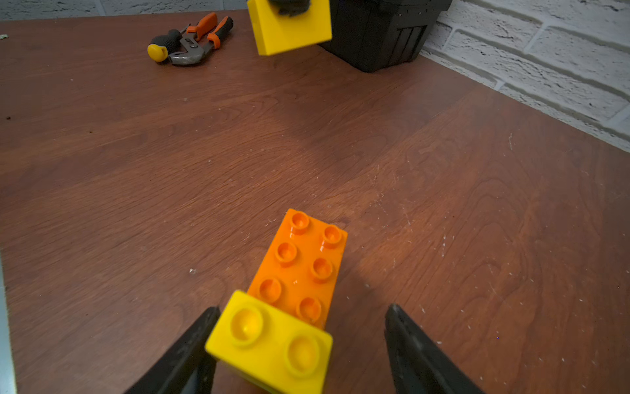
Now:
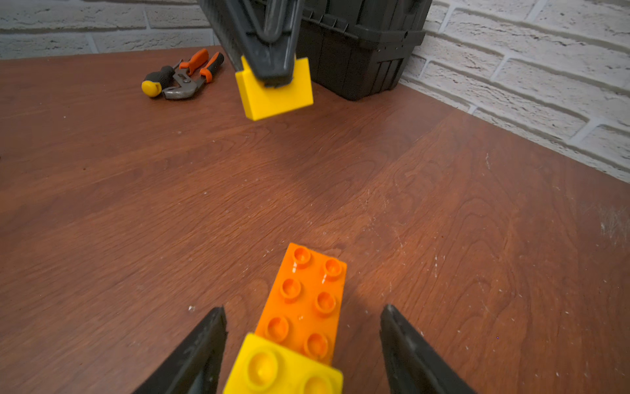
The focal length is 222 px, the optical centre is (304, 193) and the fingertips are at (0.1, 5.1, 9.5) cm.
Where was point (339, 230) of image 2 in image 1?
[344, 204]
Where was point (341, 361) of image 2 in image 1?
[338, 331]
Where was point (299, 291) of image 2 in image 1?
[295, 256]
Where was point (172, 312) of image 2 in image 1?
[174, 273]
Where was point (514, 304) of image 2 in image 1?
[524, 288]
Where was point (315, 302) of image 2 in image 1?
[311, 267]
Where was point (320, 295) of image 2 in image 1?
[317, 261]
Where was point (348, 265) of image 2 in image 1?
[350, 236]
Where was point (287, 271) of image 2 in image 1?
[284, 235]
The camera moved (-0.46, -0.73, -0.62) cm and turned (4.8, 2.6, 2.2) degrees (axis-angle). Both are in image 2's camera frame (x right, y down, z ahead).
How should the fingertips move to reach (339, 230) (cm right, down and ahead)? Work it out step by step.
In image 1: (344, 204)
Lens distortion: small
Without the rotation = (344, 204) rotated by (-4.8, -2.6, -2.2) degrees = (335, 221)
Disparity in y = 221 - 230 = -9 px, too small to triangulate
Estimated depth ~ 20.9 cm
Right of the camera ~ 3.3 cm
Down from the camera ~ 3.3 cm
From the fingertips = (right, down, depth) - fingertips = (3.3, 3.3, 20.9) - (0.1, 5.1, 9.5) = (3.2, -1.8, 11.4) cm
Is that point where the fingertips would close? no
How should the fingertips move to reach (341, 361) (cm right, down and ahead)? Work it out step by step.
In image 1: (338, 331)
Lens distortion: small
Without the rotation = (338, 331) rotated by (-4.8, -2.6, -2.2) degrees = (335, 356)
Disparity in x = 335 - 341 = -6 px, too small to triangulate
Estimated depth ~ 13.7 cm
Right of the camera ~ 2.3 cm
Down from the camera ~ 9.7 cm
From the fingertips = (right, down, depth) - fingertips = (2.3, 9.7, 13.7) - (0.1, 5.1, 9.5) = (2.2, 4.6, 4.2) cm
Is that point where the fingertips would close? no
